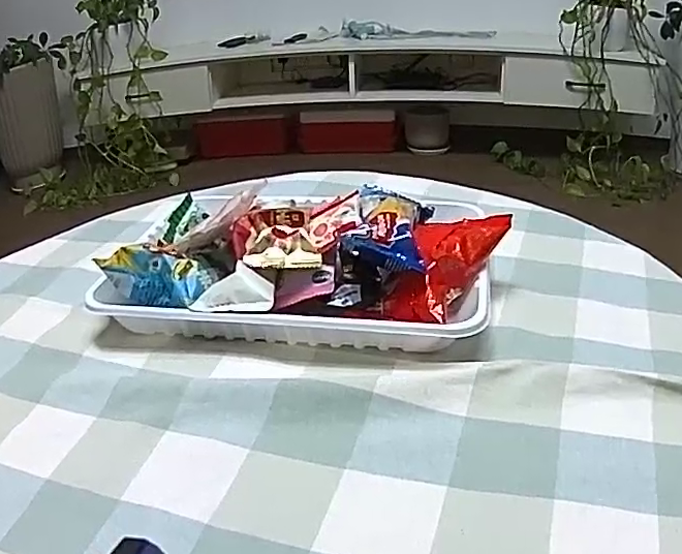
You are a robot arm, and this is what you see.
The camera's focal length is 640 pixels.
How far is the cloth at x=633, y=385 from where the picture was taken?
34.6 cm
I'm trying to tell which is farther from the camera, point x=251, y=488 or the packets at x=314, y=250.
the packets at x=314, y=250
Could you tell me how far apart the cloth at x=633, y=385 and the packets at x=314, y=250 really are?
21.8 cm
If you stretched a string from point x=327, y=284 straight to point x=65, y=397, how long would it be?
18.4 cm
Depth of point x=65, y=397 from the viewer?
37.4 cm
